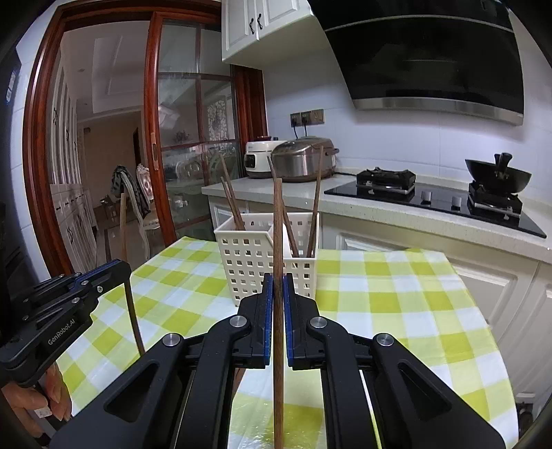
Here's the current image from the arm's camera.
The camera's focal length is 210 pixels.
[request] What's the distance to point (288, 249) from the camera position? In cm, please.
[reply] 34.3 cm
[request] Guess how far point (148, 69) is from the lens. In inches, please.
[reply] 32.4 in
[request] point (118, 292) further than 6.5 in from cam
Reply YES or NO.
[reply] YES
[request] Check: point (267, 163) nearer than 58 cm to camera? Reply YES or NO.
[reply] NO
